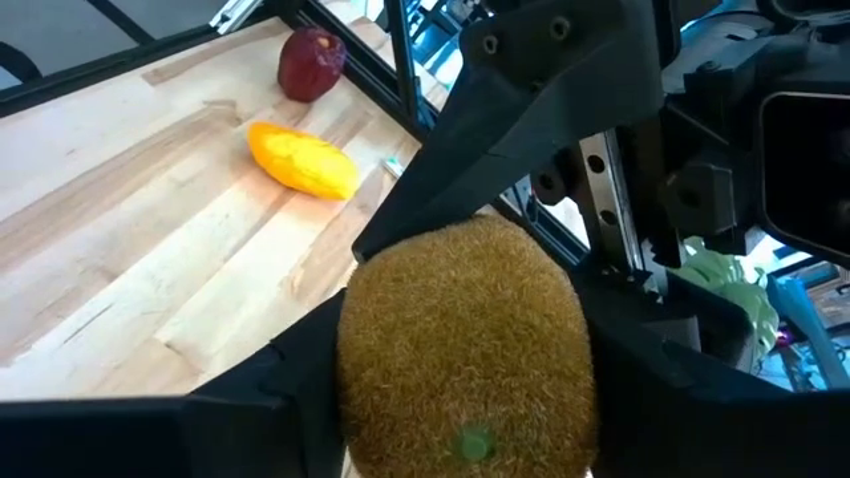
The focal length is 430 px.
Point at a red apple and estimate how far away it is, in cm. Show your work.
Position in the image: (311, 64)
Opposite edges: (301, 101), (319, 28)
Apparent span = sqrt((319 - 301)**2 + (101 - 28)**2) = 75 px
Actual span ~ 8.2 cm
Depth = focal length * actual span / apparent span = 430 * 8.2 / 75 = 47.0 cm
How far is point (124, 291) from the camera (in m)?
0.303
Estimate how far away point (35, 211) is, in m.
0.296
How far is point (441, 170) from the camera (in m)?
0.100
